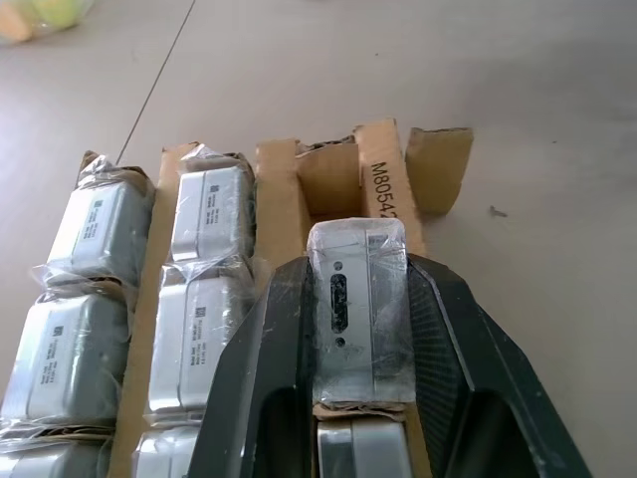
The camera sees the point at x=603, y=140 at a depth of 19.5 cm.
The point at x=56, y=455 lies at roughly 10.7 cm from the camera.
As the crow flies, the point at x=56, y=455 to the point at x=323, y=411 is 7.5 cm.
The camera's distance to the point at x=172, y=191 comes out to 16.6 cm.
Straight-line distance, the point at x=355, y=35 to the point at x=95, y=246: 21.5 cm.
The z-distance from the camera to the point at x=140, y=78 is 26.7 cm.
Of the point at x=355, y=35 and the point at x=95, y=246, the one with the larger depth is the point at x=355, y=35.
The camera is separated from the point at x=323, y=411 by 10.2 cm.
